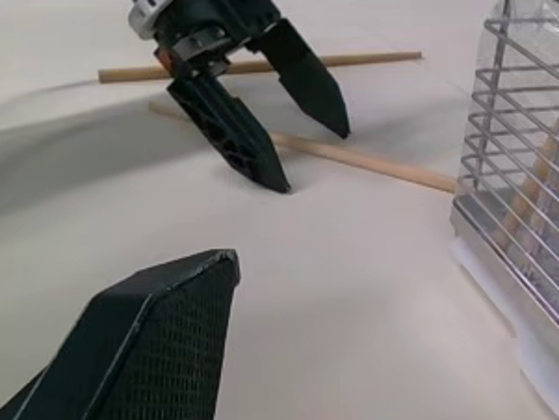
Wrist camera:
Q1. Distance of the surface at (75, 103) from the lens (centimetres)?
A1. 44.1 cm or so.

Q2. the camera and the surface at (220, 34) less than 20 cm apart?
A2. Nope.

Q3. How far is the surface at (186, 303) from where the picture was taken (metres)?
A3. The depth is 0.085 m.

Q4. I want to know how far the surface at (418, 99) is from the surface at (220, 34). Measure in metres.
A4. Roughly 0.165 m.

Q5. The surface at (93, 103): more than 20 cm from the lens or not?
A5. Yep.

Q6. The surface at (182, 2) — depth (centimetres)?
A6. Somewhere near 35.9 cm.

